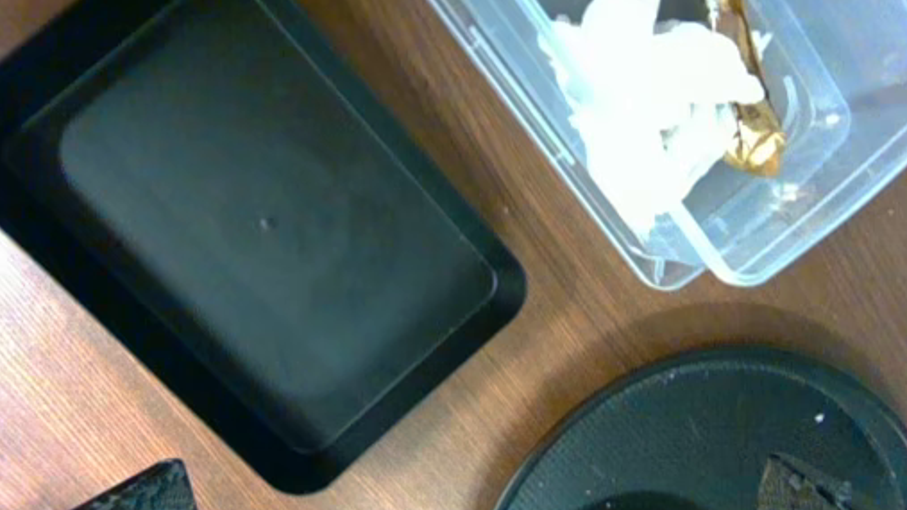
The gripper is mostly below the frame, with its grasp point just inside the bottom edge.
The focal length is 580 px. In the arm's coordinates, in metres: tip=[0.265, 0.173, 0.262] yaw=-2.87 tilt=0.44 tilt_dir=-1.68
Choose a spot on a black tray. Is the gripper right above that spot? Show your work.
Black tray: pixel (265, 229)
Going straight down, the gripper lands at: (404, 314)
Error right in the image ≈ -0.083 m
Error up in the image ≈ 0.051 m
Image right, in the arm's axes = (cos(yaw), sin(yaw)) = (cos(-2.87), sin(-2.87)) = (-0.963, -0.268)
Image up, in the arm's axes = (-sin(yaw), cos(yaw)) = (0.268, -0.963)
Move = error right · image right + error up · image up = -0.083 · (-0.963, -0.268) + 0.051 · (0.268, -0.963) = (0.094, -0.027) m
Goal = tip + move = (0.265, 0.173) + (0.094, -0.027) = (0.359, 0.146) m
Length of the move = √(0.094² + (-0.027)²) = 0.098 m
Lined up (within 0.02 m)? 0.098 ≥ 0.02, so no
